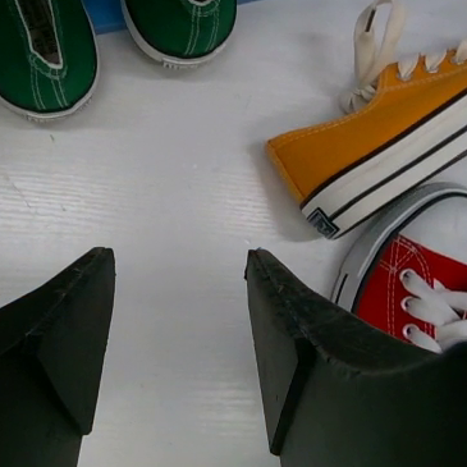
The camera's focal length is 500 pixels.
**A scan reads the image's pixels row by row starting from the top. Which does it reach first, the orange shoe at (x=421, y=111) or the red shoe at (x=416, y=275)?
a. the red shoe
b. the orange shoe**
b

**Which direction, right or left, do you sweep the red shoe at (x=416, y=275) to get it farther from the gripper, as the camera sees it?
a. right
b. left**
a

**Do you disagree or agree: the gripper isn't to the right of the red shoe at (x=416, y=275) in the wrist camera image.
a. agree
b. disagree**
a

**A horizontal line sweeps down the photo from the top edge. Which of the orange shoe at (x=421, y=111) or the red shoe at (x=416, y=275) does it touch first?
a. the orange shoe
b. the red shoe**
a

